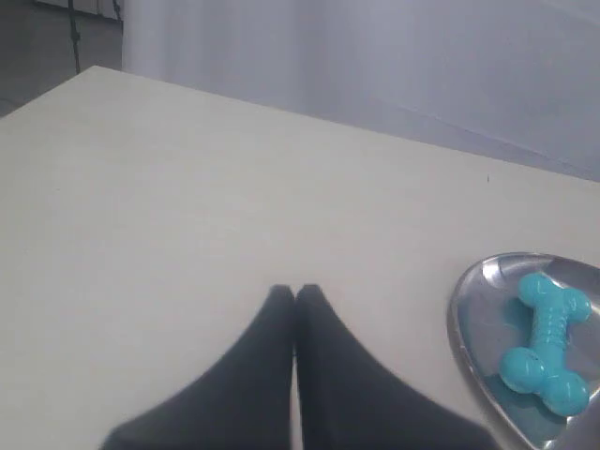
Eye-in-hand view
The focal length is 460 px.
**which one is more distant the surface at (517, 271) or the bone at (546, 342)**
surface at (517, 271)

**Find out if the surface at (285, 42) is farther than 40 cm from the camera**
Yes

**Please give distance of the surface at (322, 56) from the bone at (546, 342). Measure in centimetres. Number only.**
77.5

